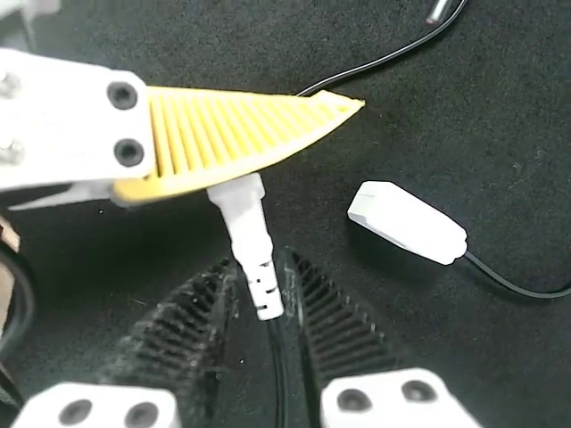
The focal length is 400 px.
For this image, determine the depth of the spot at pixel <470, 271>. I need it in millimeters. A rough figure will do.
209 mm
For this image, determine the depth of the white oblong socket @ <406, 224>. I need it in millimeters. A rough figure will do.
176 mm
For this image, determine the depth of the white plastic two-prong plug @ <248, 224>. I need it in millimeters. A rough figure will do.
113 mm
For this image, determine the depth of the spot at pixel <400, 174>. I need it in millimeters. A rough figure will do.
205 mm
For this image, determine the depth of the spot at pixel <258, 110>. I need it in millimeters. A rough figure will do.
96 mm
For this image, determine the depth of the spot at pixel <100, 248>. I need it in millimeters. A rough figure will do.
199 mm
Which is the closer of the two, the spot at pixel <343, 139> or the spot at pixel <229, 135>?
the spot at pixel <229, 135>
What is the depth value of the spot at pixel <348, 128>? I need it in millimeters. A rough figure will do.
203 mm
